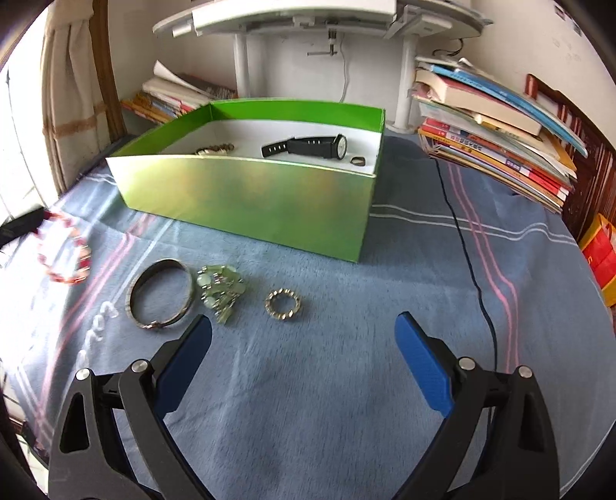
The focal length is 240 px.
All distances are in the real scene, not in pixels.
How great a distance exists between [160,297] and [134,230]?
0.353 ft

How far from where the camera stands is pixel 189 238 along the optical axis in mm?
196

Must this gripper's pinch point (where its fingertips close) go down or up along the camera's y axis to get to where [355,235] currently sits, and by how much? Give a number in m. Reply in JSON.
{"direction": "up", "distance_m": 0.046}

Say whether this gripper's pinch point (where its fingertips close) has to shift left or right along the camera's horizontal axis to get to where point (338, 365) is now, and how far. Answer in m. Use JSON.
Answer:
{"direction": "right", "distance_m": 0.018}

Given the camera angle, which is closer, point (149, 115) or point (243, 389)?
point (243, 389)

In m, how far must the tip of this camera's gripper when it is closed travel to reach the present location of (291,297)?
0.028

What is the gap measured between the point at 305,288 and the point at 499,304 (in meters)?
0.155

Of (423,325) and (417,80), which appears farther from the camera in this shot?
(417,80)

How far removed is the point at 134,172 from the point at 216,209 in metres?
0.105

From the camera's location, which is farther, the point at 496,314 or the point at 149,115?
the point at 149,115

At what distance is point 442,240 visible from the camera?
0.627ft

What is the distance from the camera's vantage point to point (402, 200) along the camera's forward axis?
230mm

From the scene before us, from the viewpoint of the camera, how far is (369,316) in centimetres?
14.4

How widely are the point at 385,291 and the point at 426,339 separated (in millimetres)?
76

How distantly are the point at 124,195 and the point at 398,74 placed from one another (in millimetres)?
546

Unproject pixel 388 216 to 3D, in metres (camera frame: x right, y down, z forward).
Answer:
(0.079, -0.032, 0.213)

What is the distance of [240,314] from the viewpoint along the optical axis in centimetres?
14.7

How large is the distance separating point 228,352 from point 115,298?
116mm

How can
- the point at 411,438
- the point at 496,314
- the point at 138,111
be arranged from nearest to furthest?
the point at 411,438 < the point at 496,314 < the point at 138,111

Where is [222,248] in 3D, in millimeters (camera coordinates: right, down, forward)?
(-67, -1, 186)

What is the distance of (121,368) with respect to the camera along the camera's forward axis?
0.362 ft

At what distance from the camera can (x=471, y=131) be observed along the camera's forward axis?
0.750 feet

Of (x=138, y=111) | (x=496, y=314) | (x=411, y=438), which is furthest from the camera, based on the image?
(x=138, y=111)

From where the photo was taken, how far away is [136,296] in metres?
0.151

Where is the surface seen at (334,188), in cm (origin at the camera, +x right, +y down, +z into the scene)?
(1.7, -3.6, 13.4)

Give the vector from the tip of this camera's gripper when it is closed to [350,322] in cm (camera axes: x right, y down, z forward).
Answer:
(2.7, 0.9, 1.3)

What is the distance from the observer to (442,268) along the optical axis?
0.555ft
